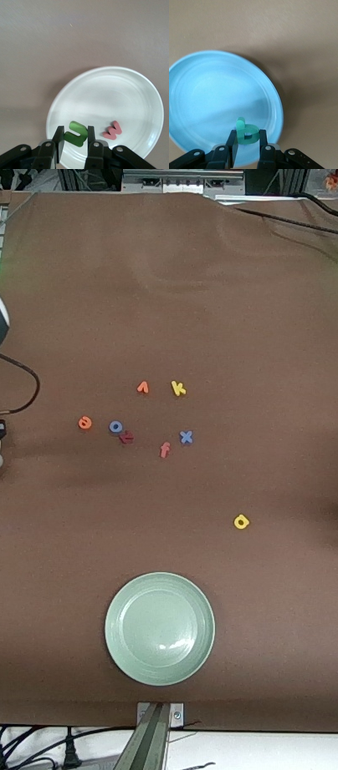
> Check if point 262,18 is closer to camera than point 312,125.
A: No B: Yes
B
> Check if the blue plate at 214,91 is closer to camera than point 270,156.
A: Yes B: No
B
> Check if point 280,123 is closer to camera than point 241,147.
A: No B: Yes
B
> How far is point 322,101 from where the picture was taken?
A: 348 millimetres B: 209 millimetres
B
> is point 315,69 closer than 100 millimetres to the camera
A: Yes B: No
B
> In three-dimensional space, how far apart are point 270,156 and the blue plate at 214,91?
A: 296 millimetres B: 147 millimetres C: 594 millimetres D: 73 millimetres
B
